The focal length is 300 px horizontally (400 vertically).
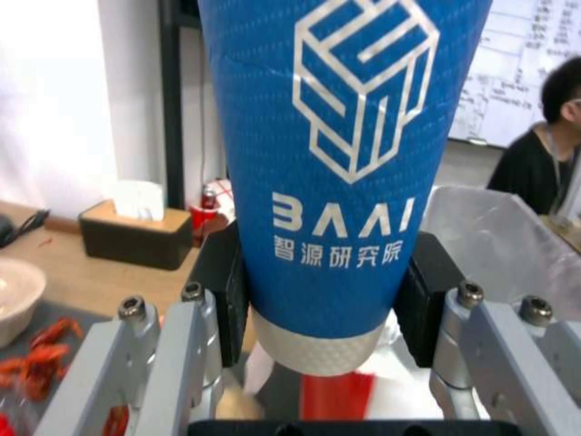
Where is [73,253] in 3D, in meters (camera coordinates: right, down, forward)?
(-0.519, 0.064, 0.696)

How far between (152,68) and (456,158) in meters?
2.762

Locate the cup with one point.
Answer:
(339, 151)

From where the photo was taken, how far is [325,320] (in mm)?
92

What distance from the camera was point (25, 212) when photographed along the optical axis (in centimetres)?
79.7

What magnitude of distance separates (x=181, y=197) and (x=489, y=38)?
8.153 ft

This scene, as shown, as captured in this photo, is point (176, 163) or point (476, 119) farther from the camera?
point (476, 119)

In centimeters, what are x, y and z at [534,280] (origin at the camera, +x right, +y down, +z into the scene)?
(25.5, 4.9, 30.7)

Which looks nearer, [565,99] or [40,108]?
[40,108]

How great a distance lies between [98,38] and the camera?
655 millimetres

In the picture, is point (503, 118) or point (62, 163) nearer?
point (62, 163)

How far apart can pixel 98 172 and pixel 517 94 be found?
286.2 cm

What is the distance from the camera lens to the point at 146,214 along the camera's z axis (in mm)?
700

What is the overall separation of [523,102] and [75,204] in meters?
2.964

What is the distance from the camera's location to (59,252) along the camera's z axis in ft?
2.261

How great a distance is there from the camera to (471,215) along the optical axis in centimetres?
34.8

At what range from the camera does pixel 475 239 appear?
0.355m

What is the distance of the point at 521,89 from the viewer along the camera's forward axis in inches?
90.94
